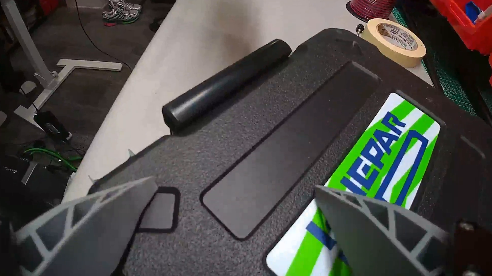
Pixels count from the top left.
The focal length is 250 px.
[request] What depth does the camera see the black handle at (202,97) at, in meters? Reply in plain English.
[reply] The black handle at (202,97) lies at roughly 0.145 meters from the camera.
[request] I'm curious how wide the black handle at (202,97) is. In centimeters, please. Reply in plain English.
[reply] The black handle at (202,97) is roughly 1.6 centimeters across.
